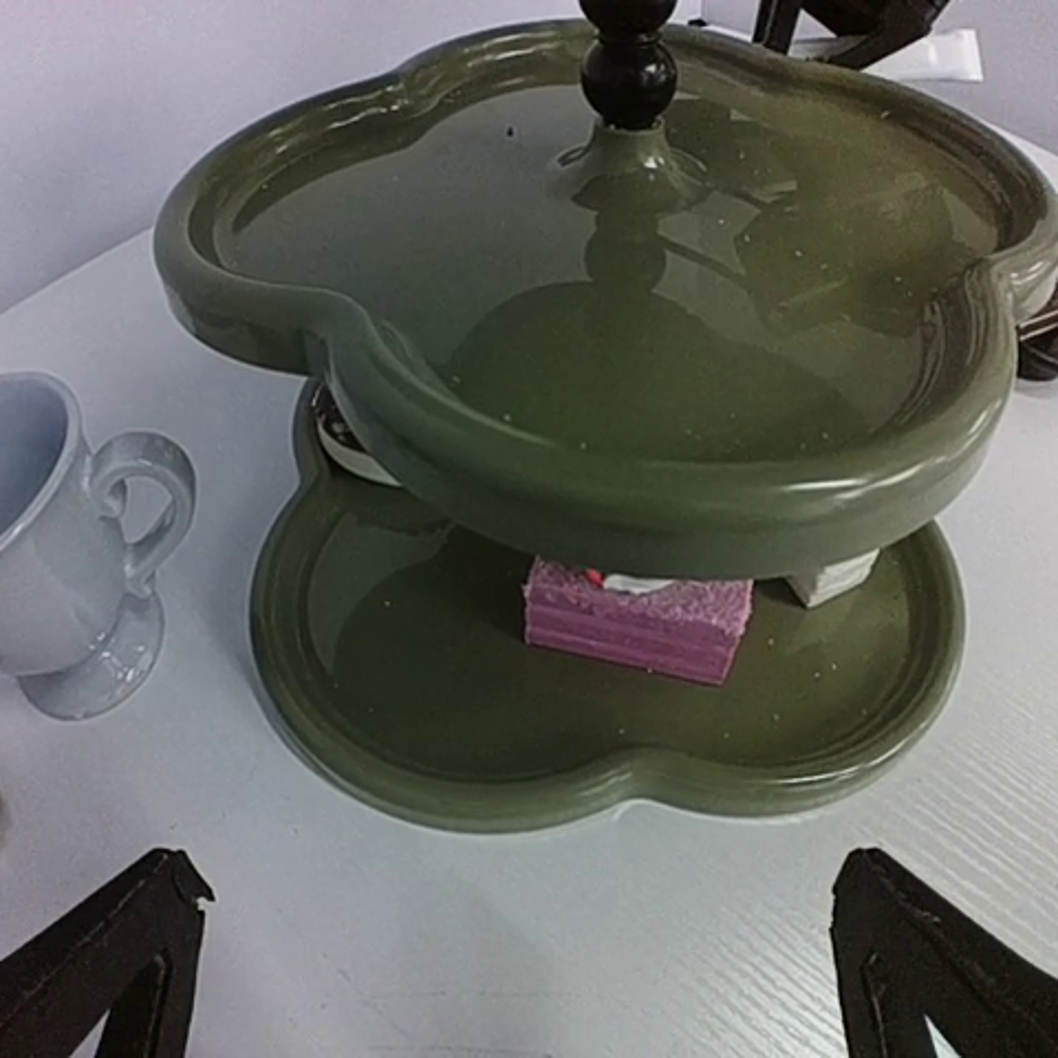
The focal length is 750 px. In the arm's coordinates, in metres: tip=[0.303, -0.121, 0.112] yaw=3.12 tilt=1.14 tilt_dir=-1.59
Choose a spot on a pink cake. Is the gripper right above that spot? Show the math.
Pink cake: pixel (638, 618)
Where the gripper would land: (532, 976)
Error right in the image ≈ 0.033 m
Error up in the image ≈ 0.098 m
Image right, in the arm's axes = (cos(yaw), sin(yaw)) = (cos(3.12), sin(3.12)) = (-1.000, 0.022)
Image up, in the arm's axes = (-sin(yaw), cos(yaw)) = (-0.022, -1.000)
Move = error right × image right + error up × image up = 0.033 × (-1.000, 0.022) + 0.098 × (-0.022, -1.000) = (-0.035, -0.097) m
New position = tip + move = (0.303, -0.121) + (-0.035, -0.097) = (0.268, -0.218) m
Length of the move = √((-0.035)² + (-0.097)²) = 0.103 m
Lined up (within 0.02 m)? 0.103 ≥ 0.02, so no
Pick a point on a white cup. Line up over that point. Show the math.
White cup: pixel (14, 541)
Where the gripper would land: (532, 976)
Error right in the image ≈ -0.128 m
Error up in the image ≈ 0.079 m
Image right, in the arm's axes = (cos(yaw), sin(yaw)) = (cos(3.12), sin(3.12)) = (-1.000, 0.022)
Image up, in the arm's axes = (-sin(yaw), cos(yaw)) = (-0.022, -1.000)
Move = error right × image right + error up × image up = -0.128 × (-1.000, 0.022) + 0.079 × (-0.022, -1.000) = (0.126, -0.082) m
New position = tip + move = (0.303, -0.121) + (0.126, -0.082) = (0.429, -0.203) m
Length of the move = √(0.126² + (-0.082)²) = 0.150 m
Lined up before moving (within 0.02 m)? 0.150 ≥ 0.02, so no
